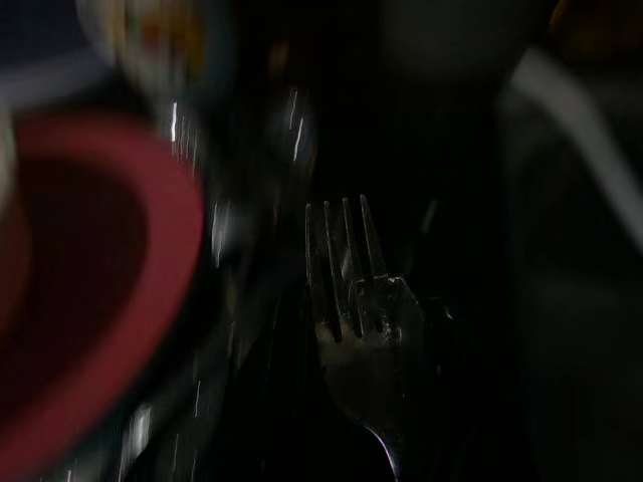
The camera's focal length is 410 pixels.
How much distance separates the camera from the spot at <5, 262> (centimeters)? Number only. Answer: 14.4
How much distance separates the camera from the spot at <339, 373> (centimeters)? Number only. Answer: 7.5
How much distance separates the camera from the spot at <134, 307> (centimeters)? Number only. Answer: 16.5
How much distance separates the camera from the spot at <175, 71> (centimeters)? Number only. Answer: 25.3
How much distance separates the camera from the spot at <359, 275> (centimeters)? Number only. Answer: 9.8
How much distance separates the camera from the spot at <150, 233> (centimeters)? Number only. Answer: 19.1
